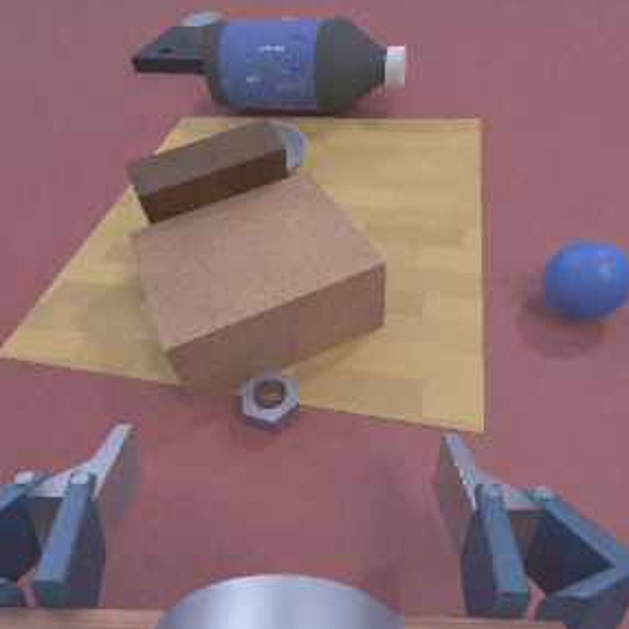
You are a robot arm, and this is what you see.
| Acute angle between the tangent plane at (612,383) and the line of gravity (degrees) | 90° |
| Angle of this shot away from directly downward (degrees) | 41° |
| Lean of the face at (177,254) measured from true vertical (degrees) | 90° |
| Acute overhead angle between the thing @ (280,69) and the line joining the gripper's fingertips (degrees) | 17° |
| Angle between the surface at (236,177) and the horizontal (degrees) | 78° |
